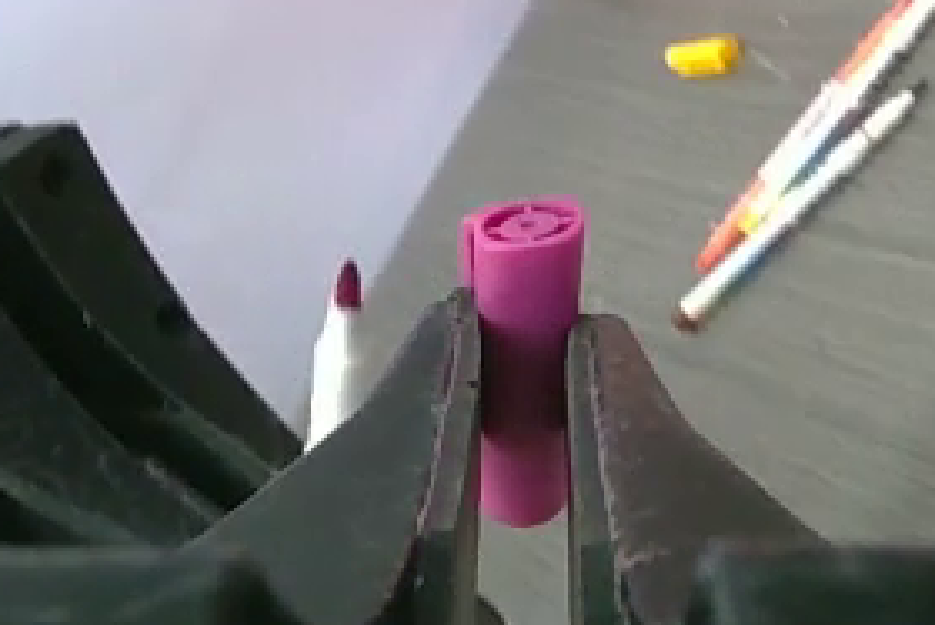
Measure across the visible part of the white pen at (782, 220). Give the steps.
Real size ≈ 12.7 cm
Edge pixels: (678, 325), (912, 91)
Apparent size = √((912 − 678)² + (325 − 91)²) = 331 px
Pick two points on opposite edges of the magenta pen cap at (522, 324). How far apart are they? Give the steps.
Real size ≈ 3.6 cm
Edge pixels: (522, 202), (522, 526)
Apparent size = 526 − 202 = 324 px
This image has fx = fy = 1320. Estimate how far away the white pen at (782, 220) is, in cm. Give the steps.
Distance = focal length × real size ÷ apparent size = 1320 × 12.7 ÷ 331 = 50.6 cm
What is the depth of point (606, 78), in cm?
67.6
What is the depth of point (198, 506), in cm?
21.1
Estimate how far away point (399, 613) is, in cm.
6.4
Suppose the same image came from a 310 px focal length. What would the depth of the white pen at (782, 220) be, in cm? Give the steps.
Distance = focal length × real size ÷ apparent size = 310 × 12.7 ÷ 331 = 11.9 cm
